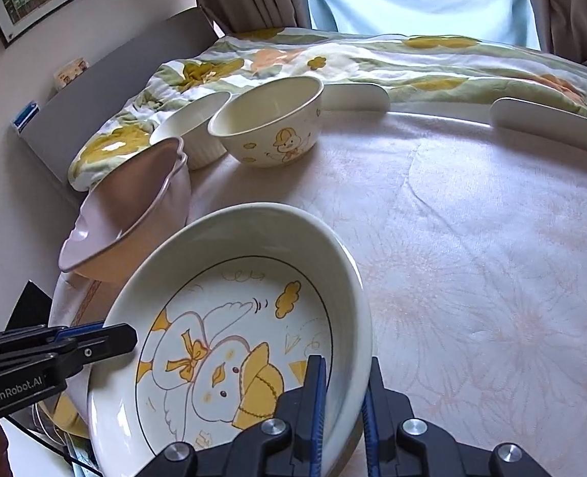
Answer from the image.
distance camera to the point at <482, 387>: 11.9 cm
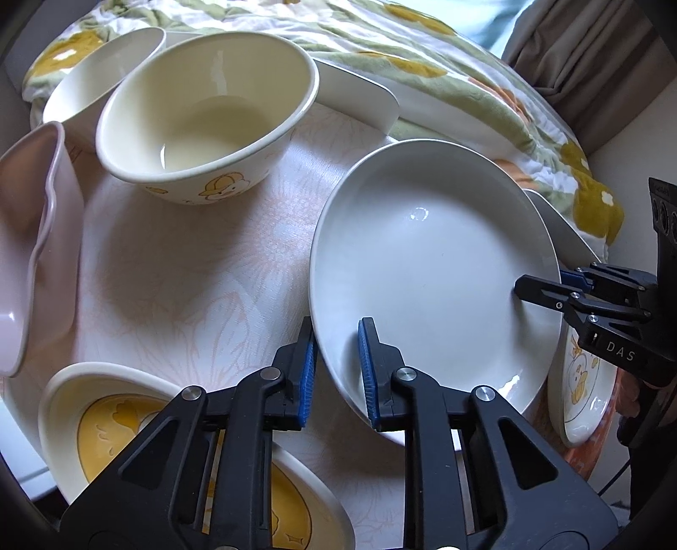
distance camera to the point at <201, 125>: 14.0 cm
